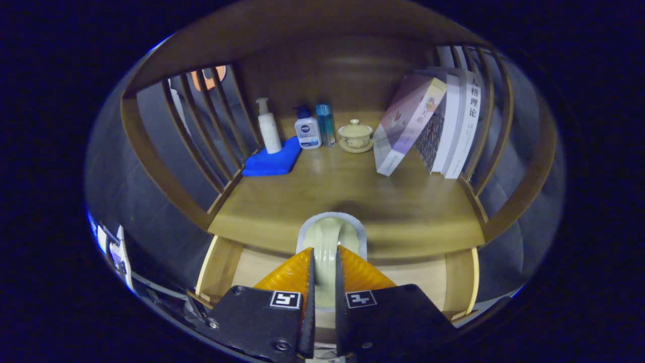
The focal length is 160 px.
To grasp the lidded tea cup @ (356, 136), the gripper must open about 0.073 m.
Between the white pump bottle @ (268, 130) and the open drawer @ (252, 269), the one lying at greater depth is the white pump bottle.
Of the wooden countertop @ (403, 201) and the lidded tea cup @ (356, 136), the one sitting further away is the lidded tea cup.
